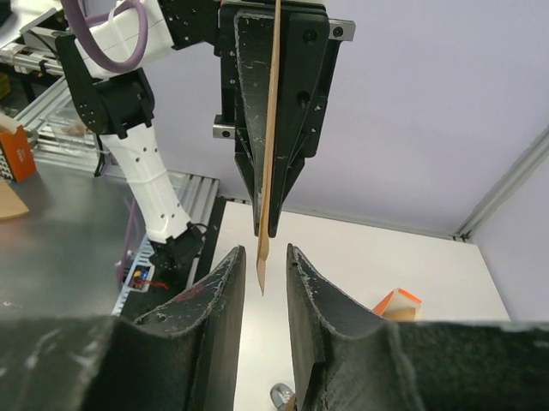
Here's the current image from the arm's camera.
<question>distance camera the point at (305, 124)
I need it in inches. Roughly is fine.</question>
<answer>I'd estimate 9 in.</answer>
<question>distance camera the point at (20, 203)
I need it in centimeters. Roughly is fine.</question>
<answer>It's 73 cm away.</answer>
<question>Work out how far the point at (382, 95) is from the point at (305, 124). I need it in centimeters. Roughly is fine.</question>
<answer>Approximately 57 cm.</answer>
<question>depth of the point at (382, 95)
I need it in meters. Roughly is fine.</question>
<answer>Roughly 0.72 m from the viewpoint.</answer>
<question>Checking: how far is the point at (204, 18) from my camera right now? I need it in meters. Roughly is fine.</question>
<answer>The point at (204, 18) sits about 0.28 m away.</answer>
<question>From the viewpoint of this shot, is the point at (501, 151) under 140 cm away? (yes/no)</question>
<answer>Yes</answer>
